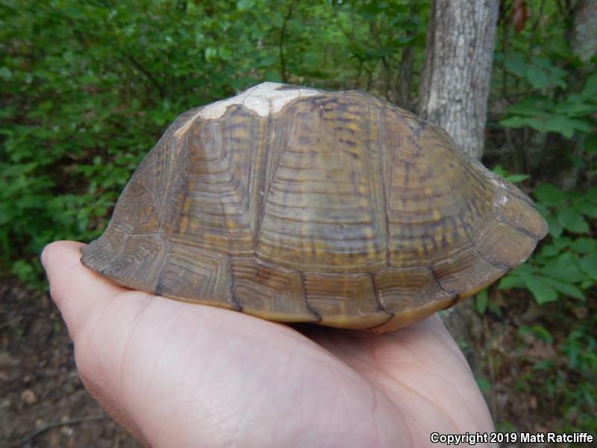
how big is the turtle shell near <313, 213> lengthwise
[cm] No need to be exact. Just the number. Answer: 12
Tell me the distance between the camera and the turtle shell near <313, 213>. [cm] No need to be exact. Just the number. Answer: 13
